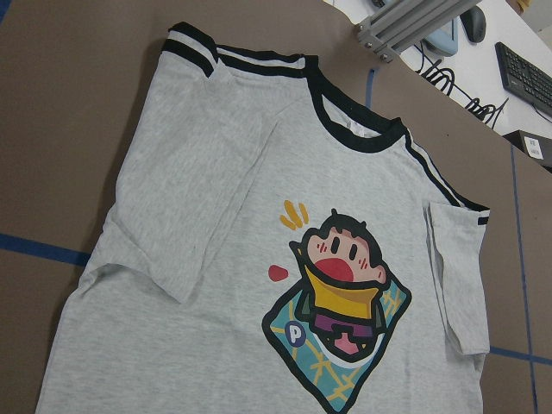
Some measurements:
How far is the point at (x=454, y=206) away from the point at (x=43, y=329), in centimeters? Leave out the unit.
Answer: 53.5
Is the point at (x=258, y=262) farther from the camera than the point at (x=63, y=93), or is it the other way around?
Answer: point at (x=258, y=262)
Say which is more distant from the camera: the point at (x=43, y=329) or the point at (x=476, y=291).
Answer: point at (x=476, y=291)
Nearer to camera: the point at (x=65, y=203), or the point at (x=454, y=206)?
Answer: point at (x=65, y=203)
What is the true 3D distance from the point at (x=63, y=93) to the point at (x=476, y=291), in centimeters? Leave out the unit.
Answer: 56.0
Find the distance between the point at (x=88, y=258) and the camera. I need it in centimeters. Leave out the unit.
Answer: 30.2
